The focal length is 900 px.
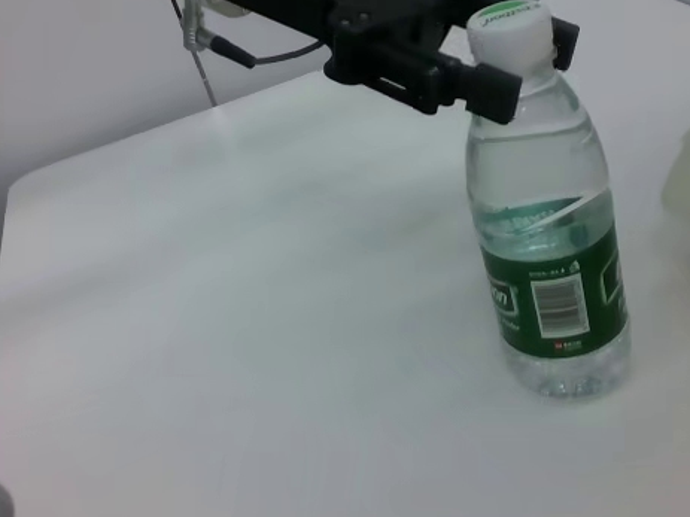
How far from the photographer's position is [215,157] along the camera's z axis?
0.76 m

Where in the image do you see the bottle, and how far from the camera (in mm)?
(550, 252), 369 mm

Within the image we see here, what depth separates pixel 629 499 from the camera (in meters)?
0.36

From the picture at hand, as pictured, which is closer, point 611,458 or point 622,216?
point 611,458

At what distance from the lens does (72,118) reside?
0.84 metres

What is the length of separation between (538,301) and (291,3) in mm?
167

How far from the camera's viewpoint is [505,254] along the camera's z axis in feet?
1.24

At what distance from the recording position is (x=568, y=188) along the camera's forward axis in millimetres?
358

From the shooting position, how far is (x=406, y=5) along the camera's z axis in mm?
367

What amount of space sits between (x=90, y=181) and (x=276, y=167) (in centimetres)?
18.1

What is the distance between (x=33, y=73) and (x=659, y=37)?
1.760 ft

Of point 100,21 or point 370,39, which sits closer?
point 370,39

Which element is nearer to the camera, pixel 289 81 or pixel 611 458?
pixel 611 458

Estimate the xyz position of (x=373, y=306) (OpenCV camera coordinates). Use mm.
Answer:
(16, 28, 521)

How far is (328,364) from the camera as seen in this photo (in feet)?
1.60

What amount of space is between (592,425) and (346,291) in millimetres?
188

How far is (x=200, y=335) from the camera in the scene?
54.5 centimetres

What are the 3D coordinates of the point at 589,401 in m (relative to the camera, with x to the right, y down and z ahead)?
(0.112, 0.066, 0.410)
